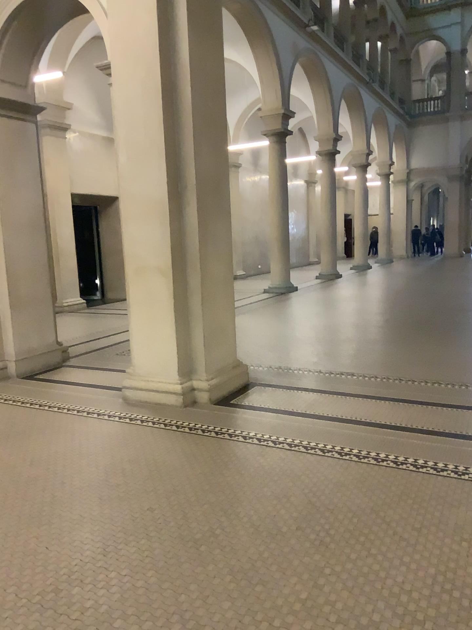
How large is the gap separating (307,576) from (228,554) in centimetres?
40

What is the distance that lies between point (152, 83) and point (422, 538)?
4.18 meters

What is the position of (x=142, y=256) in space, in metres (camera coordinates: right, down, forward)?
(-0.86, -0.49, 4.88)

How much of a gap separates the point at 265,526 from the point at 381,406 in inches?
81.2

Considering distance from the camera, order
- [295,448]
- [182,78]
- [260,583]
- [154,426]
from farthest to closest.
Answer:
[182,78] → [154,426] → [295,448] → [260,583]

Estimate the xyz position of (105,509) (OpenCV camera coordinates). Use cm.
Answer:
(-74, 115, 298)

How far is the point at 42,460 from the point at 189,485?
1.18 metres

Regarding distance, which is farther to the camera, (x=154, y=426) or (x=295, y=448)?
(x=154, y=426)

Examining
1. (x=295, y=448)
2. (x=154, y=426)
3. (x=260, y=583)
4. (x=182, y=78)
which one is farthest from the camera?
(x=182, y=78)

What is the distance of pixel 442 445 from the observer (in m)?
3.67

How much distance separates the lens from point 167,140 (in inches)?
187

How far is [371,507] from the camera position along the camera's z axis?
289 cm

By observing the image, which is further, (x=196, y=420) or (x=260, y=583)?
(x=196, y=420)

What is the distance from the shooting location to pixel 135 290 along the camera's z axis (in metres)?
4.98

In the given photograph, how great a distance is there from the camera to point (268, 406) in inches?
183

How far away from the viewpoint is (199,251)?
4.94 metres

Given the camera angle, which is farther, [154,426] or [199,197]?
[199,197]

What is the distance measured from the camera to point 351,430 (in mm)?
4012

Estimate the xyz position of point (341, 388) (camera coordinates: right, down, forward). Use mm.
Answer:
(994, 751, 4859)

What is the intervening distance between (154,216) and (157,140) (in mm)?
686

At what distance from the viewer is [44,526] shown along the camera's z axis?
2.83m

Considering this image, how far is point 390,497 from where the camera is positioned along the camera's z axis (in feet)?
9.82

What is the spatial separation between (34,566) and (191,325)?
106 inches
